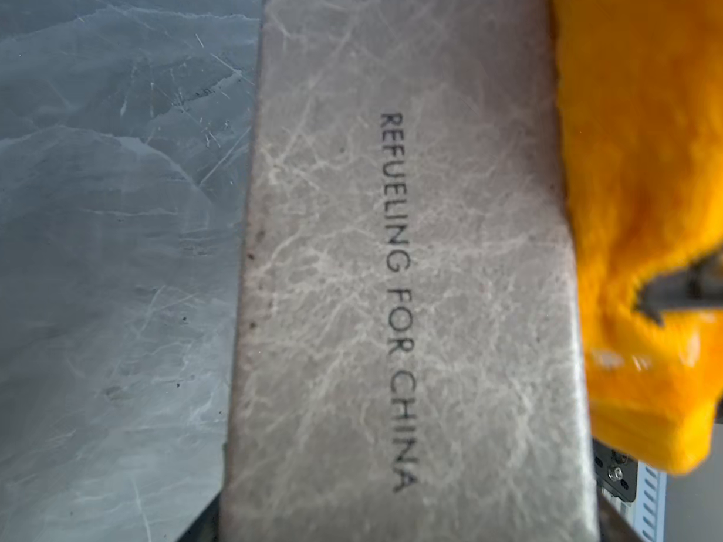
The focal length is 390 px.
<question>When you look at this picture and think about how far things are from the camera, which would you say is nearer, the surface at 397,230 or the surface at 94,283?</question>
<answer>surface at 397,230</answer>
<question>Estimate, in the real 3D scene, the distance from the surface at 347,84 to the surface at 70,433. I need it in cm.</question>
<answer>21.4</answer>
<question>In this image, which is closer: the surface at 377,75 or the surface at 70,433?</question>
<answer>surface at 377,75</answer>
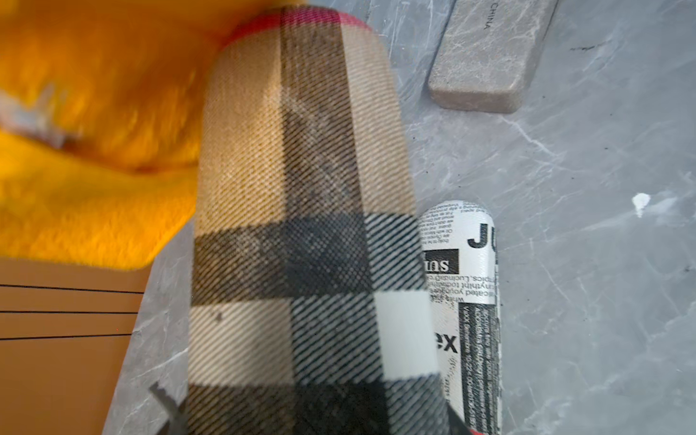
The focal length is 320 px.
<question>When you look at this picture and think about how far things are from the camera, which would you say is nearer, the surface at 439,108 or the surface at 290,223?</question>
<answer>surface at 290,223</answer>
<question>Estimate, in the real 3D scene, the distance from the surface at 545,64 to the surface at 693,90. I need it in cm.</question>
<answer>8.1</answer>
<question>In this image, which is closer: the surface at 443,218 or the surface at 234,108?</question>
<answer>surface at 234,108</answer>
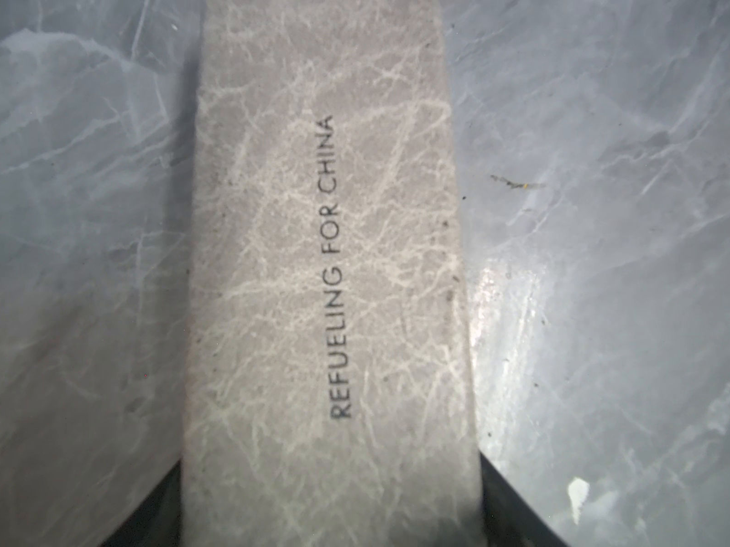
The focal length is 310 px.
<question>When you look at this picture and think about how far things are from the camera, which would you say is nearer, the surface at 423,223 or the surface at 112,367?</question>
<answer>surface at 423,223</answer>
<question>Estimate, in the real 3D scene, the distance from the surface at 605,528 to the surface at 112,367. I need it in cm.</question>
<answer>18.0</answer>
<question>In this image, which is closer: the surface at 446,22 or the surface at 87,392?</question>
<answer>surface at 87,392</answer>
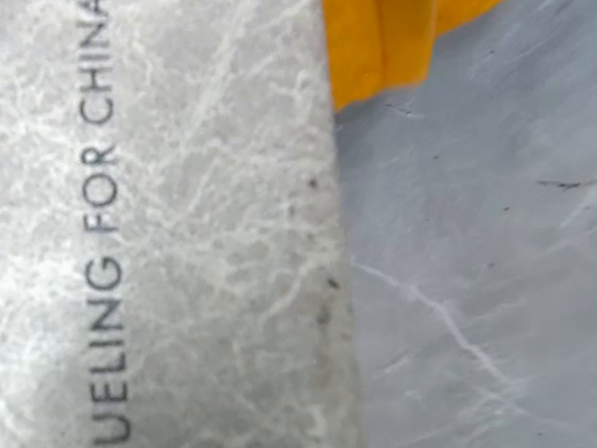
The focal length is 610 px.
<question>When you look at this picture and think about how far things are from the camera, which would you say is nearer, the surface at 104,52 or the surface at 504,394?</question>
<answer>surface at 104,52</answer>
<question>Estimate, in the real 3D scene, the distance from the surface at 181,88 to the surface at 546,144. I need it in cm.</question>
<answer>22.8</answer>
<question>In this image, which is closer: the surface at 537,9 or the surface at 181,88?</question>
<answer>surface at 181,88</answer>
